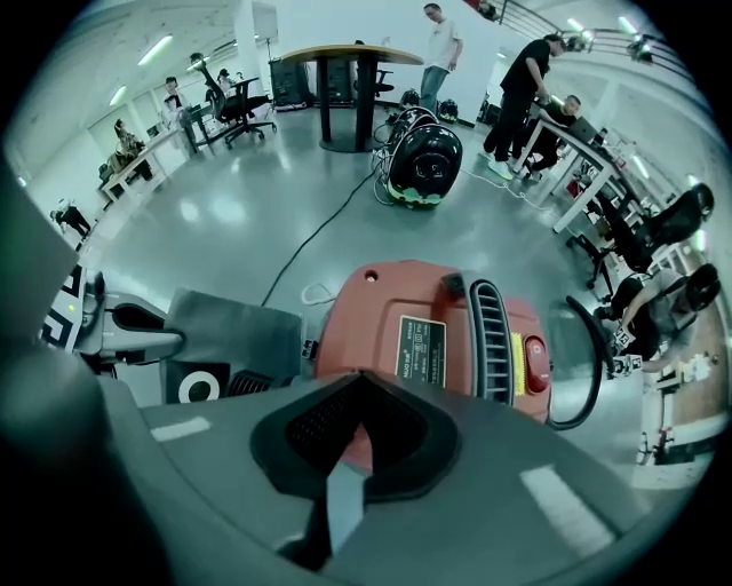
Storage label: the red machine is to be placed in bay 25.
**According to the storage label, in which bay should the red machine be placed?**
Bay 25

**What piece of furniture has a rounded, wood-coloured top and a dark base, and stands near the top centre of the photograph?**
Table

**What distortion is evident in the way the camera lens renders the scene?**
The image shows strong fisheye distortion, with curved lines and dark corners.

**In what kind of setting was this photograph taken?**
It was taken in a large indoor workspace with a smooth, shiny floor.

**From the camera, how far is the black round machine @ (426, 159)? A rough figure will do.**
567 millimetres.

